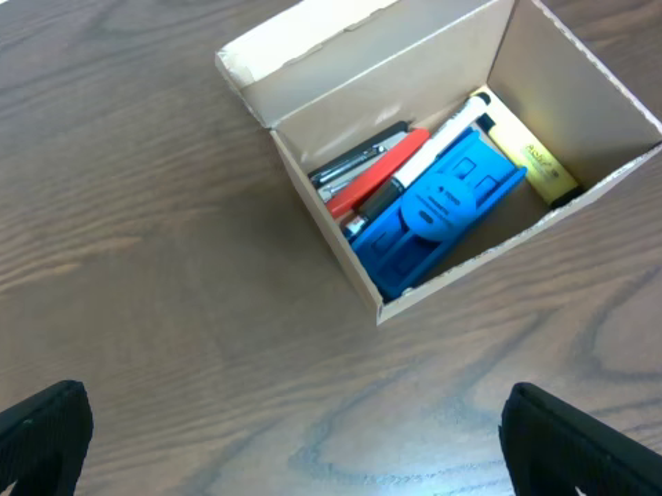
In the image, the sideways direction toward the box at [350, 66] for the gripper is right.
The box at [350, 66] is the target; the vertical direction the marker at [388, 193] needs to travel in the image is up.
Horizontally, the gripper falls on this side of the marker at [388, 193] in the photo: left
